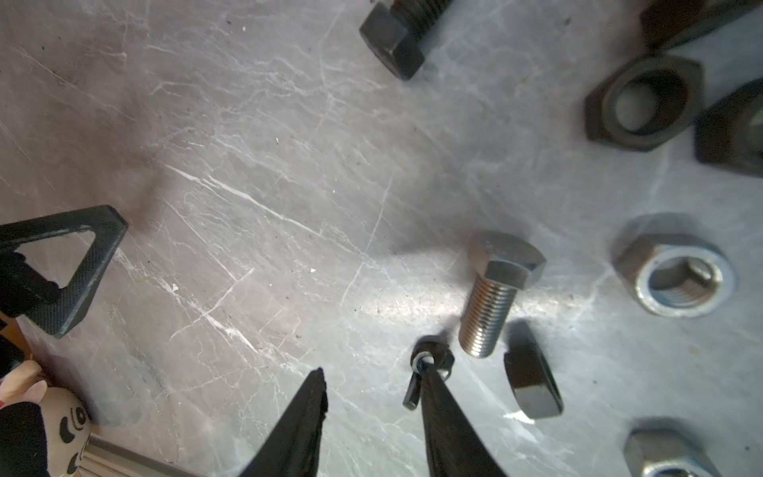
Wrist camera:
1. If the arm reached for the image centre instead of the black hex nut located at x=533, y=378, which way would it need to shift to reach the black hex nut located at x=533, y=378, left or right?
right
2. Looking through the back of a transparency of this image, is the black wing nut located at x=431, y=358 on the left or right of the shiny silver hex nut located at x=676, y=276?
right
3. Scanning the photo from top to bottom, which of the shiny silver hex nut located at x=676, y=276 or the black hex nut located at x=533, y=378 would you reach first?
the shiny silver hex nut
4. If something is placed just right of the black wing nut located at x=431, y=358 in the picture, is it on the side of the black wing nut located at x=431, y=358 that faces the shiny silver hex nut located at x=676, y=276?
yes
